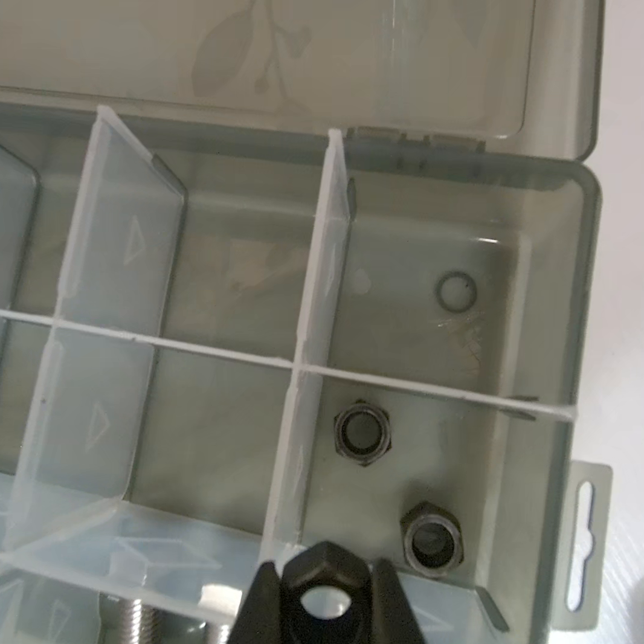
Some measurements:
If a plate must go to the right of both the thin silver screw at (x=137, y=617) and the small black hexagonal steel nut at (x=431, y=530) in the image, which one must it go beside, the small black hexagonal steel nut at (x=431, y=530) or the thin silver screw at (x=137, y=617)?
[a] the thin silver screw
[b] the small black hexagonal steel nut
[b]
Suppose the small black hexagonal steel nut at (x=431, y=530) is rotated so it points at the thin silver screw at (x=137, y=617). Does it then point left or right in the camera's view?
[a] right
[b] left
[b]
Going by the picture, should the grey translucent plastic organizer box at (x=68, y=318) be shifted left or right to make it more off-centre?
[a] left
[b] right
[a]
